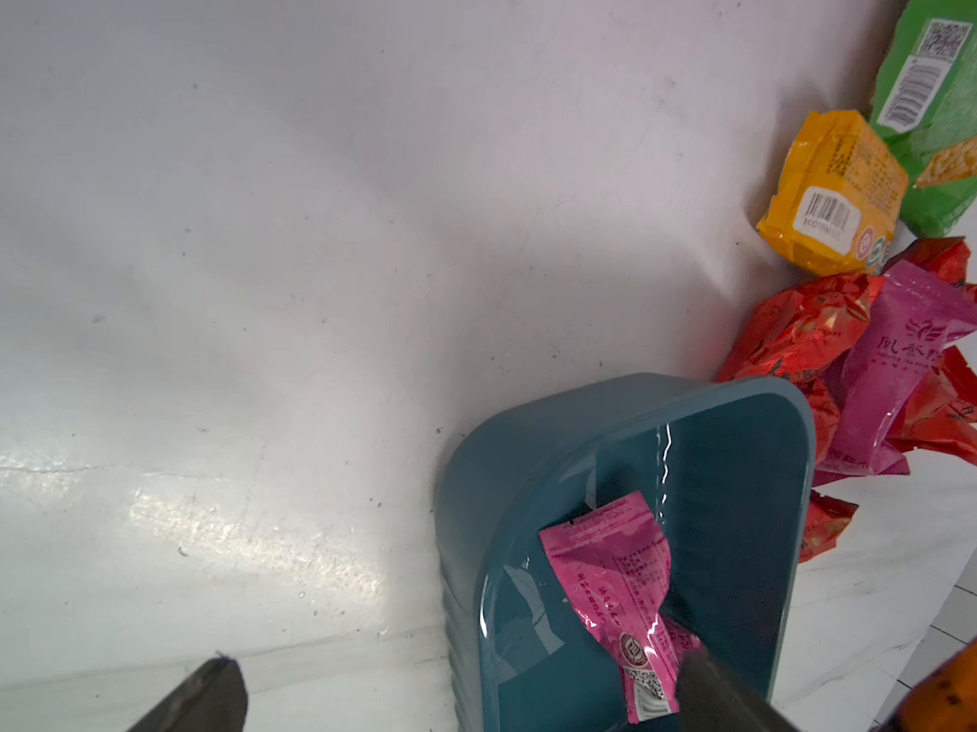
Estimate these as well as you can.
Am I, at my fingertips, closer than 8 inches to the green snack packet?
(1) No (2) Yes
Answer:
1
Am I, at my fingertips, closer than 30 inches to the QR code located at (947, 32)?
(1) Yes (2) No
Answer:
1
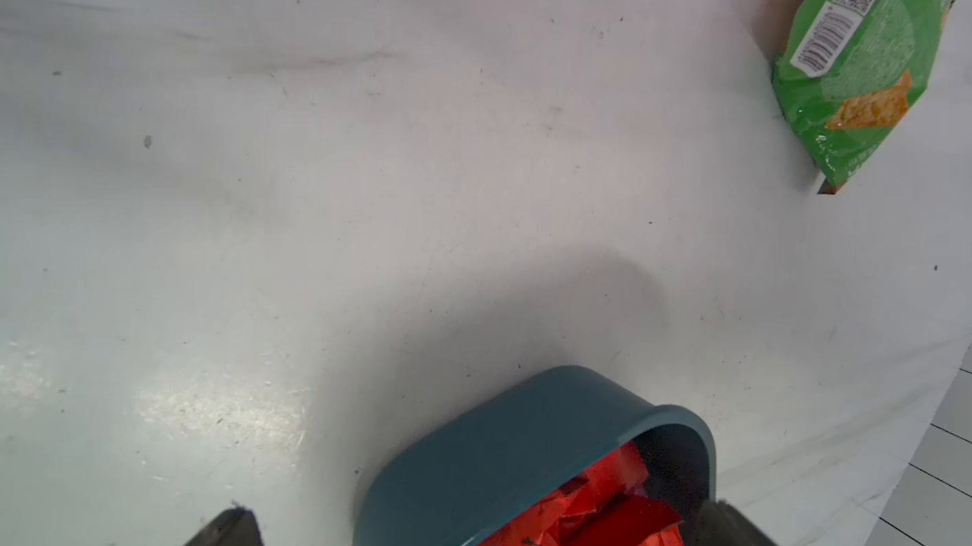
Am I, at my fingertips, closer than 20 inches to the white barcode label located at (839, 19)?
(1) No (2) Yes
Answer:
2
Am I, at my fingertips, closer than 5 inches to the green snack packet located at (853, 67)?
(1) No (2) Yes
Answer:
1
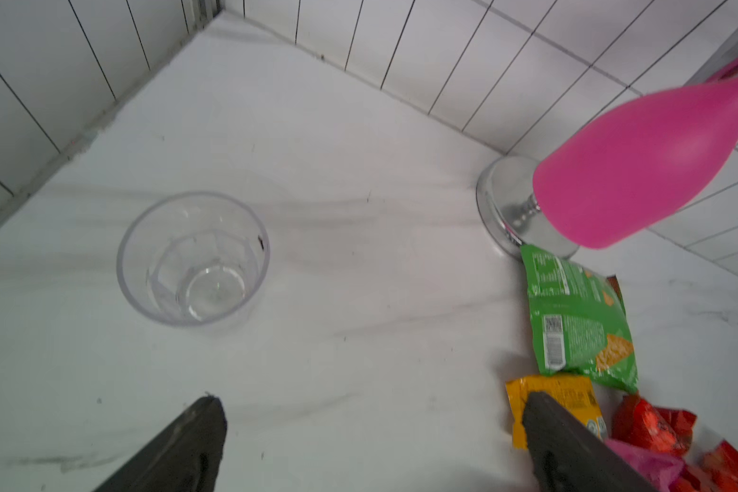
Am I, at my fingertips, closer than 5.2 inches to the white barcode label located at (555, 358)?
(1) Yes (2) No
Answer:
2
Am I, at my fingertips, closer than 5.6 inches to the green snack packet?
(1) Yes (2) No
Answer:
2
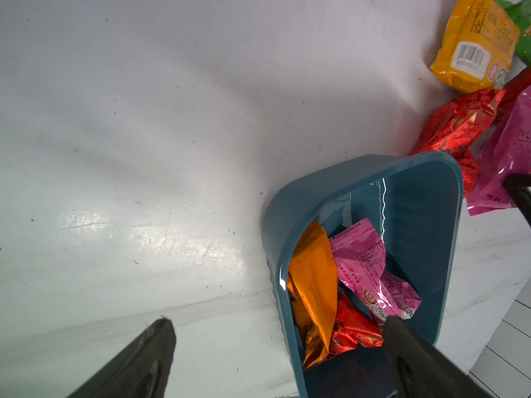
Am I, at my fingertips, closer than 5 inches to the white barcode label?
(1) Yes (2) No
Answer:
2
